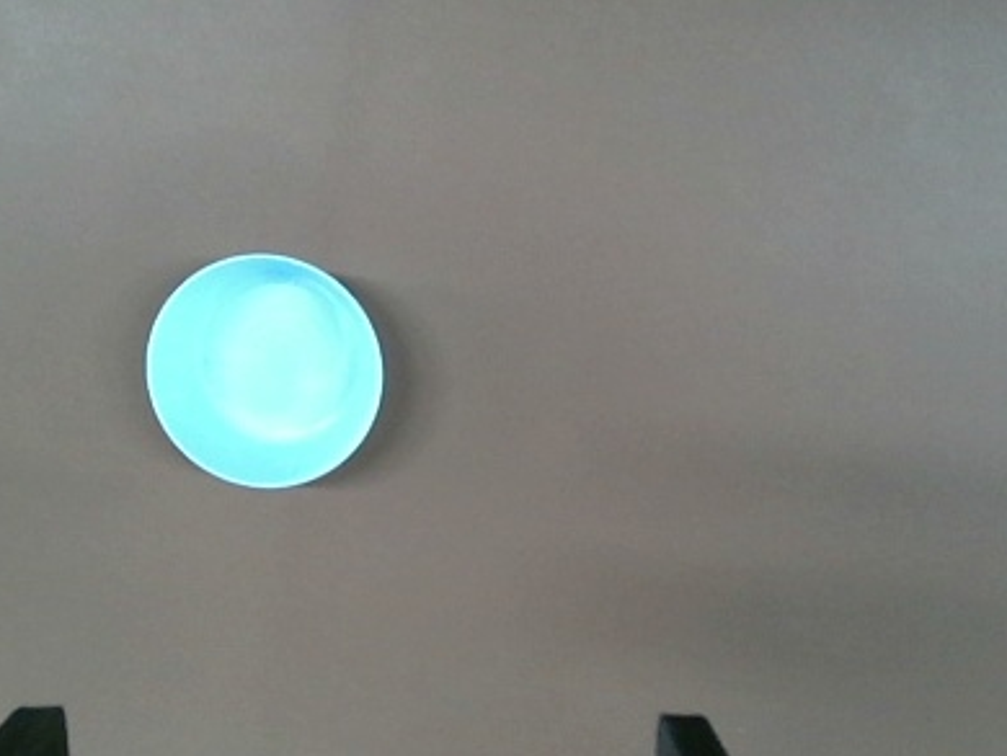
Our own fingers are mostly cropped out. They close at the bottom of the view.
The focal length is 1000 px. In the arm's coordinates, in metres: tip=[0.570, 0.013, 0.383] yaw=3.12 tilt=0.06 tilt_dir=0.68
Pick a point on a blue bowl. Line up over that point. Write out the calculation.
Blue bowl: pixel (262, 362)
Going straight down, the gripper lands at: (441, 376)
Offset right in the image ≈ -0.096 m
Offset up in the image ≈ 0.009 m
Image right, in the arm's axes = (cos(yaw), sin(yaw)) = (cos(3.12), sin(3.12)) = (-1.000, 0.022)
Image up, in the arm's axes = (-sin(yaw), cos(yaw)) = (-0.022, -1.000)
Move = offset right × image right + offset up × image up = -0.096 × (-1.000, 0.022) + 0.009 × (-0.022, -1.000) = (0.096, -0.011) m
Target = tip + move = (0.570, 0.013) + (0.096, -0.011) = (0.666, 0.002) m
Length of the move = √(0.096² + (-0.011)²) = 0.097 m
Lined up before the move (within 0.02 m)? 0.097 ≥ 0.02, so no
